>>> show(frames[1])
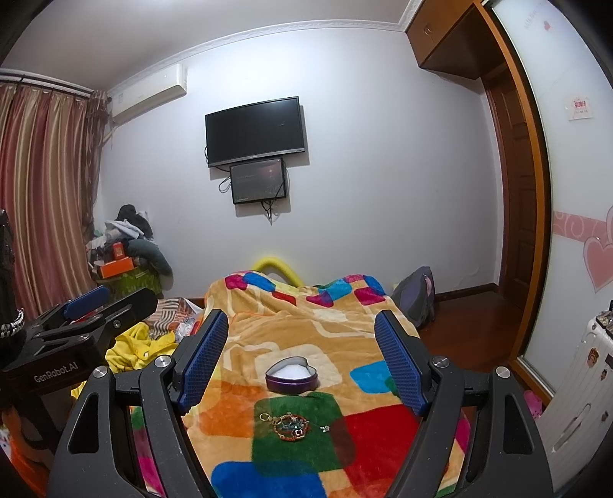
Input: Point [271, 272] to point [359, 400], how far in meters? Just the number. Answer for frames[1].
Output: 1.46
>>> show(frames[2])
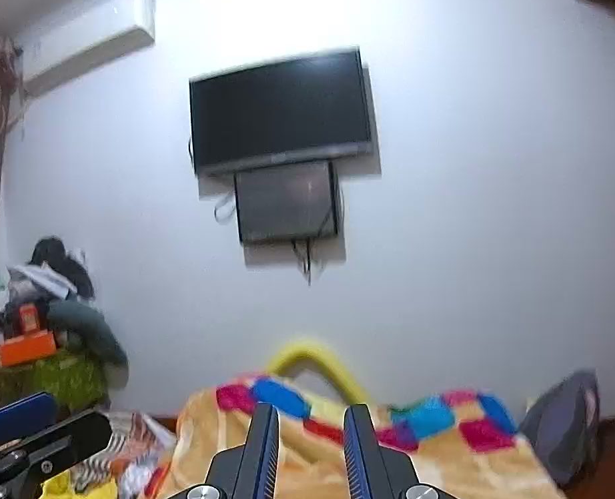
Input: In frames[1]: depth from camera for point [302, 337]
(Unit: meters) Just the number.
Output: 0.58
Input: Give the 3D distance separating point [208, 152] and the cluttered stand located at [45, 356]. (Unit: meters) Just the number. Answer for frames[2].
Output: 1.09
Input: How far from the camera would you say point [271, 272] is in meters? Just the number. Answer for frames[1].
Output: 1.77
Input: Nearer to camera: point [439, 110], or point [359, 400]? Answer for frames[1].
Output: point [359, 400]
